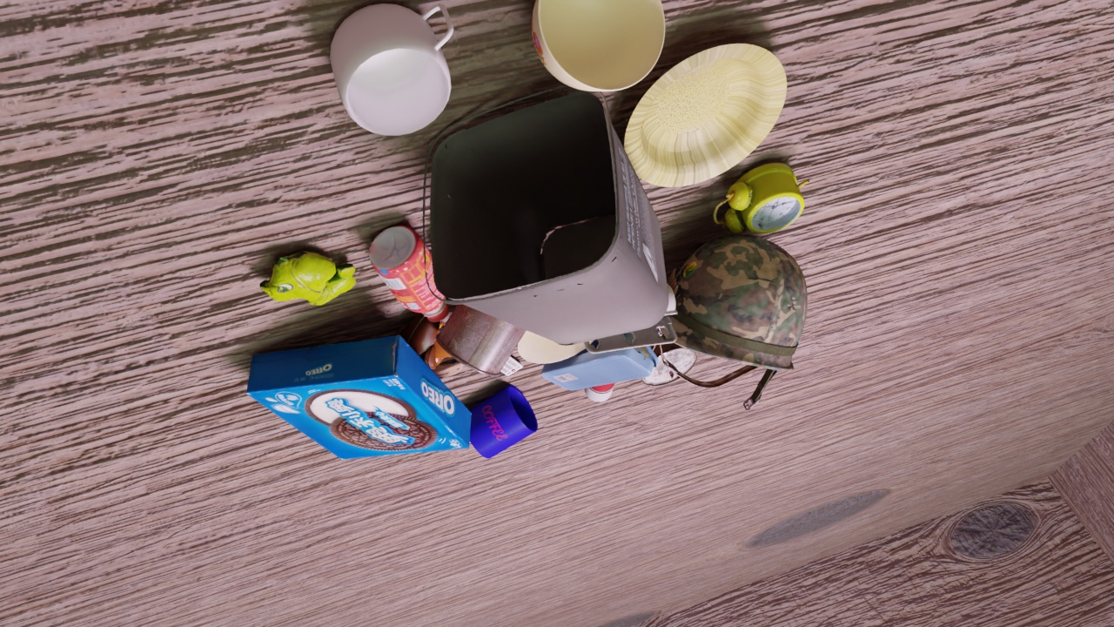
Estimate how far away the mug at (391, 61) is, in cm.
67.2
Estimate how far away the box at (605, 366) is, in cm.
109.7
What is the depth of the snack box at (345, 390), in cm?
101.1
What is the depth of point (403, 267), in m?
0.872
